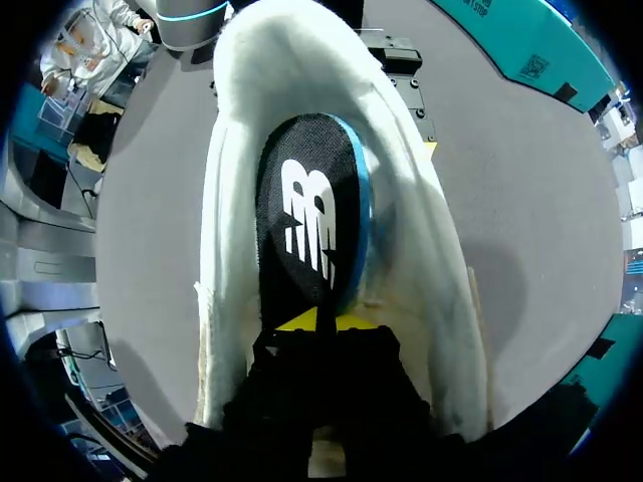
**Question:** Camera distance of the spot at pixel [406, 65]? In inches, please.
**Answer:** 3.5 in.

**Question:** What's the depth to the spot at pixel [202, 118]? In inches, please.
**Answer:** 6.8 in.

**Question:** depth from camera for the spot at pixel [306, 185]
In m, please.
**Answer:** 0.106 m.

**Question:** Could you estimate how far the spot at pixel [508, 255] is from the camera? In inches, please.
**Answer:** 4.8 in.

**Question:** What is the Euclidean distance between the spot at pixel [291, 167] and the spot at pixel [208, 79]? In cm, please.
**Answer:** 21.6 cm.

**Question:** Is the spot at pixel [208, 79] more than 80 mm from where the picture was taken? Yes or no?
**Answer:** Yes.

